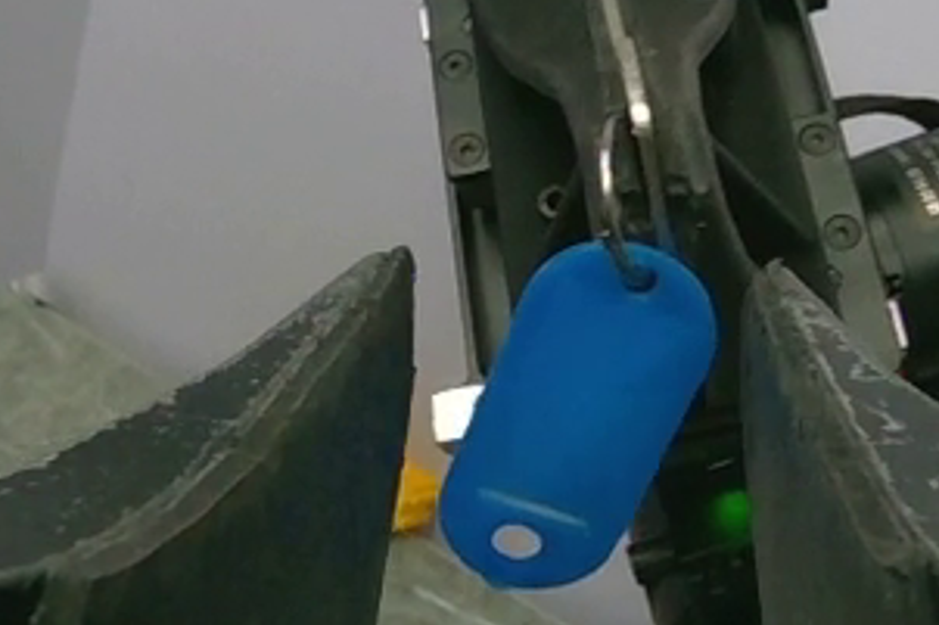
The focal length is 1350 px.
The breadth of the blue tag at (610, 346) is about 20mm.
The length of the blue tag at (610, 346) is about 37mm.
